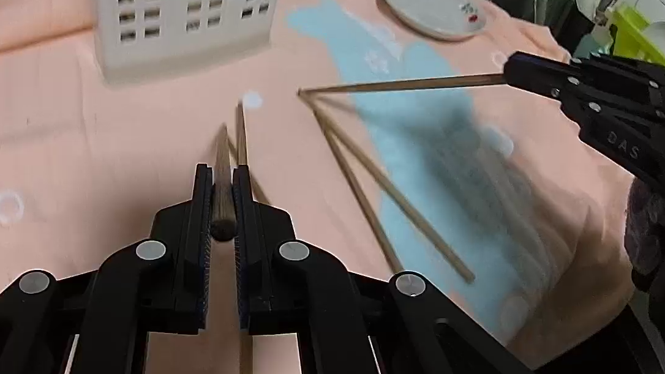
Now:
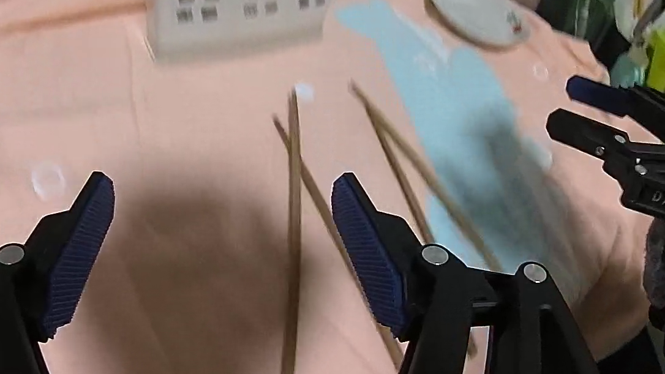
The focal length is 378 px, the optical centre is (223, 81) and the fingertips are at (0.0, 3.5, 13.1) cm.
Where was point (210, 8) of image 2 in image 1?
[152, 26]
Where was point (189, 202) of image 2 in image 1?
[141, 218]
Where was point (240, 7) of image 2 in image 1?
[182, 22]
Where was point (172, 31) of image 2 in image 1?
[117, 51]
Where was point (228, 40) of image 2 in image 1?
[175, 54]
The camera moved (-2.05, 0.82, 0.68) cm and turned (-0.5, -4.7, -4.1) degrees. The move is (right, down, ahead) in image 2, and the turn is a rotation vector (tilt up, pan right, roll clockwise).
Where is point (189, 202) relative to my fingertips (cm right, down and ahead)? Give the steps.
Same point in image 1: (141, 218)
Lens distortion: too large to triangulate
Estimated depth ≈ 24.6 cm
Right of the camera ≈ -2.3 cm
Down from the camera ≈ 8.2 cm
From the fingertips = (right, down, depth) − fingertips = (-2.3, 8.2, 24.6) − (0.0, 3.5, 13.1) = (-2.3, 4.7, 11.5) cm
Would closing now pinch that exact spot? no
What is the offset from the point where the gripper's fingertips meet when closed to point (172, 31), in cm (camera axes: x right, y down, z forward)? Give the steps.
Same point in image 1: (117, 51)
Lens distortion: too large to triangulate
Estimated depth ≈ 33.2 cm
Right of the camera = (x − centre x) × depth ÷ focal length = (172 − 223) × 33.2 ÷ 378 = -4.5 cm
Down from the camera = (y − centre y) × depth ÷ focal length = (31 − 81) × 33.2 ÷ 378 = -4.4 cm
From the fingertips = (right, down, depth) − fingertips = (-4.5, -4.4, 33.2) − (0.0, 3.5, 13.1) = (-4.5, -7.9, 20.1) cm
Would closing now pinch that exact spot? no
